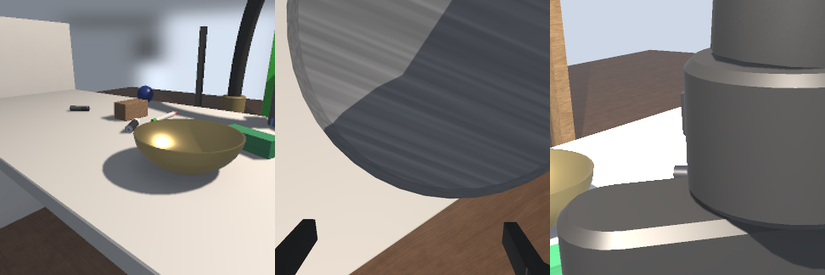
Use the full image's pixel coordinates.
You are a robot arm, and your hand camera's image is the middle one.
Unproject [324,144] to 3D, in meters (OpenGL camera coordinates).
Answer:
(-0.066, -0.005, -0.181)

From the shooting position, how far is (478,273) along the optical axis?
3.263 feet

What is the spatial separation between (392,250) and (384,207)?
90.0 cm

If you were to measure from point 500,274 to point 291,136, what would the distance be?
3.575ft

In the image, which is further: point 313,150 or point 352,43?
point 313,150

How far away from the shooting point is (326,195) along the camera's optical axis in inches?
7.59

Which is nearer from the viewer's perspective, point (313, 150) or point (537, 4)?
point (537, 4)

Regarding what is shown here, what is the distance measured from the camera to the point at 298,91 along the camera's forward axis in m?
0.172

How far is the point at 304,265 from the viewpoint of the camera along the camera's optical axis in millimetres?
213

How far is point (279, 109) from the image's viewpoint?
176 millimetres

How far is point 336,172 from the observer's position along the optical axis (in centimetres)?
18.7

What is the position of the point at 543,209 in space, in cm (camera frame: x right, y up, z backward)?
(50.7, -27.7, -89.6)

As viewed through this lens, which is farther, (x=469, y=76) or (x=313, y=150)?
(x=313, y=150)

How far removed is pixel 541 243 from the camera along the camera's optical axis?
0.936 metres

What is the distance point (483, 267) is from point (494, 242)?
12.6 centimetres

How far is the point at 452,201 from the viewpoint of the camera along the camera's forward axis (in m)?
0.186

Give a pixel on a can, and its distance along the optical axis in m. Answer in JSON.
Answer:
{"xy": [444, 68], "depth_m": 0.032}

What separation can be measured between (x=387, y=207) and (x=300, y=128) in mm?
90
